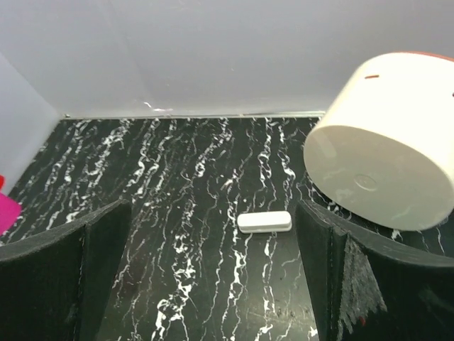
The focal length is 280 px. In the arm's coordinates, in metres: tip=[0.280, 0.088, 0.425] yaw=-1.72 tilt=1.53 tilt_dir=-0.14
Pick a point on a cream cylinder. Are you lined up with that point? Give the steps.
Cream cylinder: pixel (383, 150)
Spot straight below the gripper: (276, 325)
Error right in the image ≈ 0.178 m
Error up in the image ≈ 0.163 m
Image right, in the arm's axes = (cos(yaw), sin(yaw)) = (cos(-1.72), sin(-1.72)) = (-0.149, -0.989)
Image up, in the arm's axes = (-sin(yaw), cos(yaw)) = (0.989, -0.149)
Move = error right × image right + error up × image up = 0.178 × (-0.149, -0.989) + 0.163 × (0.989, -0.149) = (0.135, -0.200) m
Target = tip + move = (0.280, 0.088) + (0.135, -0.200) = (0.415, -0.112) m
Length of the move = √(0.135² + (-0.200)²) = 0.241 m
Lined up (within 0.02 m)? 0.241 ≥ 0.02, so no
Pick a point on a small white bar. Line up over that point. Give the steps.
Small white bar: pixel (264, 222)
Spot straight below the gripper: (276, 325)
Error right in the image ≈ 0.000 m
Error up in the image ≈ 0.173 m
Image right, in the arm's axes = (cos(yaw), sin(yaw)) = (cos(-1.72), sin(-1.72)) = (-0.149, -0.989)
Image up, in the arm's axes = (-sin(yaw), cos(yaw)) = (0.989, -0.149)
Move = error right × image right + error up × image up = 0.000 × (-0.149, -0.989) + 0.173 × (0.989, -0.149) = (0.171, -0.026) m
Target = tip + move = (0.280, 0.088) + (0.171, -0.026) = (0.451, 0.062) m
Length of the move = √(0.171² + (-0.026)²) = 0.173 m
Lined up to begin with (within 0.02 m)? 0.173 ≥ 0.02, so no
